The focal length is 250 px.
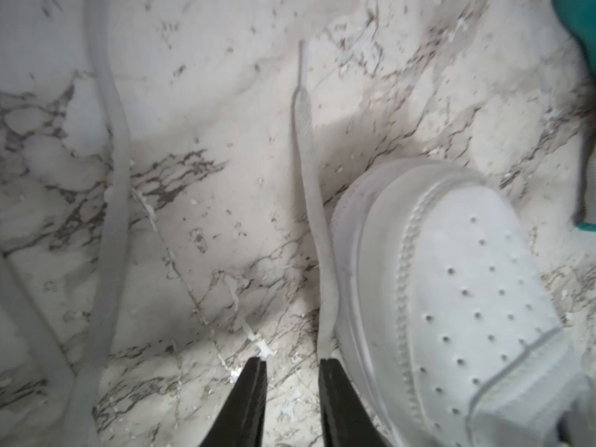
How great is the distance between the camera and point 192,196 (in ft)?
0.34

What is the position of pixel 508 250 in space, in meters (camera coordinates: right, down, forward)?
(0.073, 0.009, 0.089)

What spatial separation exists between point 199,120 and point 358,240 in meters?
0.08

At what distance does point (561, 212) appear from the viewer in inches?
7.22

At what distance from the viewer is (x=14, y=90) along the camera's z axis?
85mm

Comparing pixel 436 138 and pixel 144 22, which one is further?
pixel 436 138

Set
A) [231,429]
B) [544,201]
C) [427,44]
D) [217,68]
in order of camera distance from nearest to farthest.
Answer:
[231,429] → [217,68] → [427,44] → [544,201]

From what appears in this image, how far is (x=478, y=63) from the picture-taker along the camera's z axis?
5.86 inches

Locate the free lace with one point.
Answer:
(308, 185)

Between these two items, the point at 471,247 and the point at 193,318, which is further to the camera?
the point at 193,318

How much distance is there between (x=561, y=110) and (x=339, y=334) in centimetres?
20.8

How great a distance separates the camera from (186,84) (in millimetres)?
101

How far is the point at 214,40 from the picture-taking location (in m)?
0.10

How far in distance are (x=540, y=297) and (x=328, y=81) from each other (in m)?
0.12

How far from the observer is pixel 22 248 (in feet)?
0.29

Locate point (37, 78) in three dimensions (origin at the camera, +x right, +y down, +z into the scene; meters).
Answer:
(-0.092, -0.048, 0.086)

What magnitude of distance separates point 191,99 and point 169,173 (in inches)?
1.18

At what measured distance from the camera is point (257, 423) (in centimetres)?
8.0
